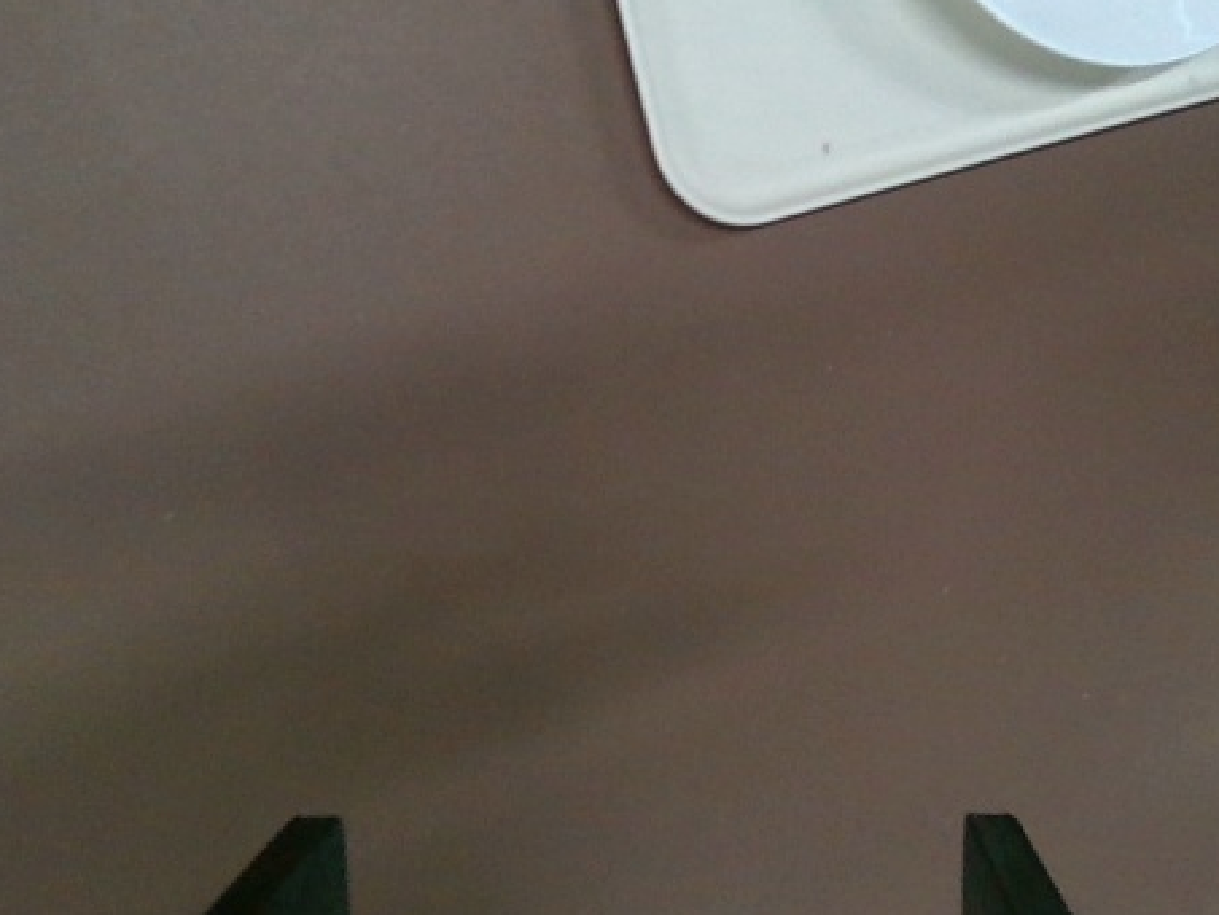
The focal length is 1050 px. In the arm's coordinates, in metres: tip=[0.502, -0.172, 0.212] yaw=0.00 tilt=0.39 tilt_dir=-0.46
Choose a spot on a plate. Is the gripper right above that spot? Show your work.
Plate: pixel (1142, 12)
Going straight down, the gripper lands at: (479, 479)
Offset right in the image ≈ 0.272 m
Offset up in the image ≈ 0.161 m
Image right, in the arm's axes = (cos(yaw), sin(yaw)) = (cos(0.00), sin(0.00)) = (1.000, 0.000)
Image up, in the arm's axes = (-sin(yaw), cos(yaw)) = (0.000, 1.000)
Move = offset right × image right + offset up × image up = 0.272 × (1.000, 0.000) + 0.161 × (0.000, 1.000) = (0.272, 0.161) m
Target = tip + move = (0.502, -0.172) + (0.272, 0.161) = (0.774, -0.011) m
Distance to move = √(0.272² + 0.161²) = 0.316 m
Lined up (within 0.02 m)? 0.316 ≥ 0.02, so no
